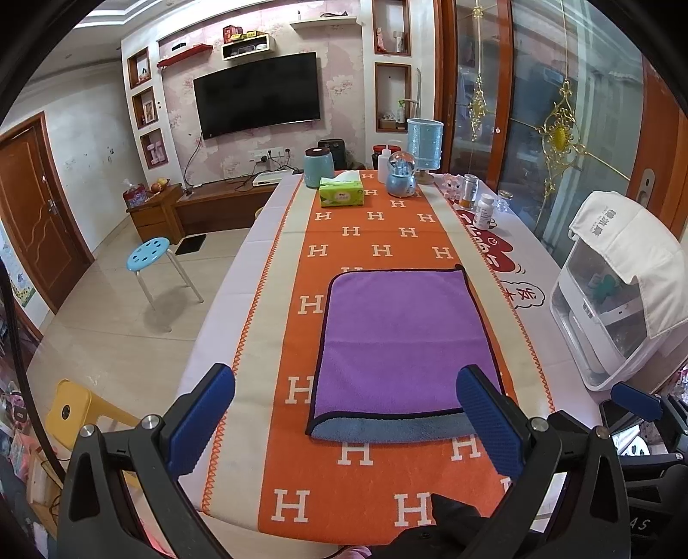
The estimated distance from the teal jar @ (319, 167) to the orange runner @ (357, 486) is 90 centimetres.
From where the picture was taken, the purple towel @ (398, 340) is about 42 centimetres away.
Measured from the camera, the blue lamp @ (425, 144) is 81 centimetres away.
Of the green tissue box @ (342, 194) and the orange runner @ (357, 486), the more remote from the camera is the green tissue box.
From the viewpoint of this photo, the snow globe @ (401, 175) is 79 centimetres away.
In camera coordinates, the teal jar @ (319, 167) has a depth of 85 centimetres.
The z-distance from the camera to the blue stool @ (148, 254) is 120 centimetres.
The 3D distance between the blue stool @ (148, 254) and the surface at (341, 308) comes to 134 centimetres.
